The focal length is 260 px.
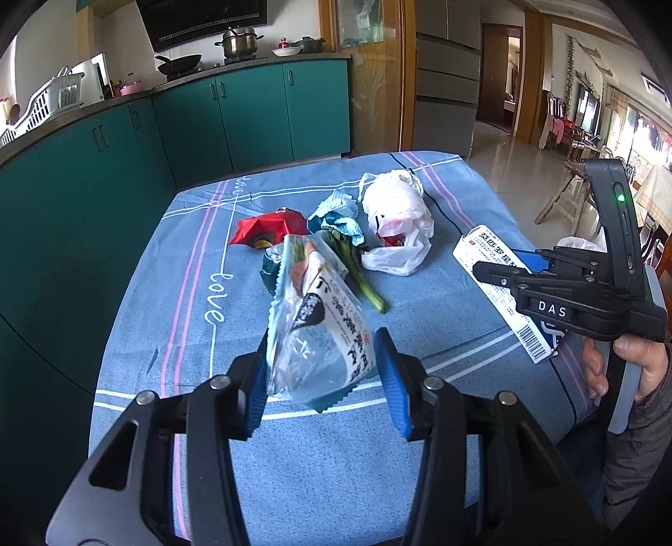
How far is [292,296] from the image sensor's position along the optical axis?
0.108m

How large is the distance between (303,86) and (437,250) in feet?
5.149

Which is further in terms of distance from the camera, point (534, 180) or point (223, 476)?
point (534, 180)

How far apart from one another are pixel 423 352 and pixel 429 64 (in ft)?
6.165

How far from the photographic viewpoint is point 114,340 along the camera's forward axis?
195 millimetres

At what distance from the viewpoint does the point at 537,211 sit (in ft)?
4.098

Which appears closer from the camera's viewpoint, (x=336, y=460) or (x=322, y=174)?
(x=336, y=460)

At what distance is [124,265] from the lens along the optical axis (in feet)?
2.575

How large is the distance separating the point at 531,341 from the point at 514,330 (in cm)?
2.0

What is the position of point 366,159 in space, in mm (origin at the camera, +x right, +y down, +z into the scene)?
(77, -213, 460)

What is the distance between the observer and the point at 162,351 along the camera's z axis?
0.189 m

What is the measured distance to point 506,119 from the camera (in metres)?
3.382

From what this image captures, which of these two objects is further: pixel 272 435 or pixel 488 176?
pixel 488 176

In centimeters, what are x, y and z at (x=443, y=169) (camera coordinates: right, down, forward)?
(19.4, -16.5, 37.0)

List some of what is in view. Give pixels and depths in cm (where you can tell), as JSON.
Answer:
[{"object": "white plastic bag", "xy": [395, 222], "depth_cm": 22.6}, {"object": "box", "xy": [509, 305], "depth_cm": 17.8}, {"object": "red wrapper", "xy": [269, 224], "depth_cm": 26.8}, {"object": "clear printed snack wrapper", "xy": [318, 328]}, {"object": "blue tablecloth", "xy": [176, 336], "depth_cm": 20.3}, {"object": "green stem", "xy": [360, 281], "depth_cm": 22.9}]

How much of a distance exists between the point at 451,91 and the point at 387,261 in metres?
1.922

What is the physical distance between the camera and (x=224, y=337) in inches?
7.98

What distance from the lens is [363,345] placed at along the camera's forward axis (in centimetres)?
10.8
